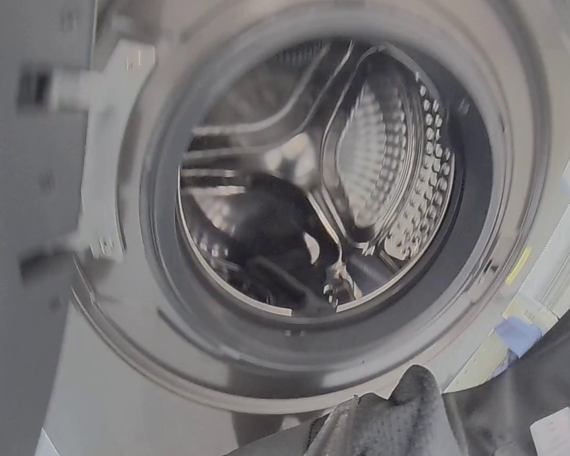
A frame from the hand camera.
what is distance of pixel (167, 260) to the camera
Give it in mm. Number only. 196
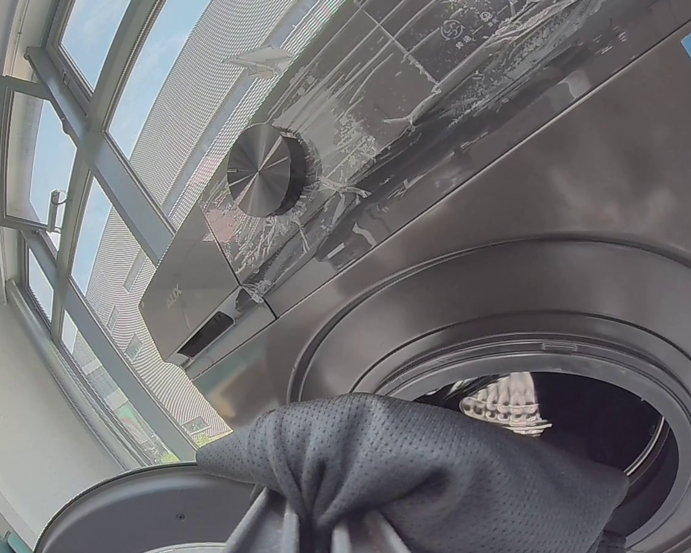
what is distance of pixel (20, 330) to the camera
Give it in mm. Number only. 2484
